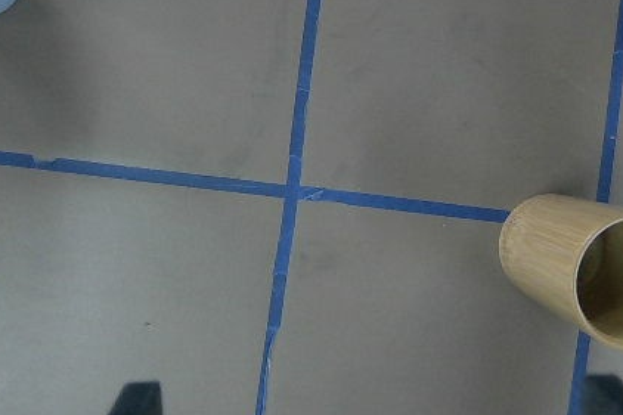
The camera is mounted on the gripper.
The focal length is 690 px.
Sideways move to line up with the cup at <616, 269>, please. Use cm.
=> right 20.2 cm
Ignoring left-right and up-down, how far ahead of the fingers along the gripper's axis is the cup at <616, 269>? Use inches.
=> approximately 12.8 in
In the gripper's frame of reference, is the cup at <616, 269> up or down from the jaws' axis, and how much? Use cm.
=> down 6.8 cm
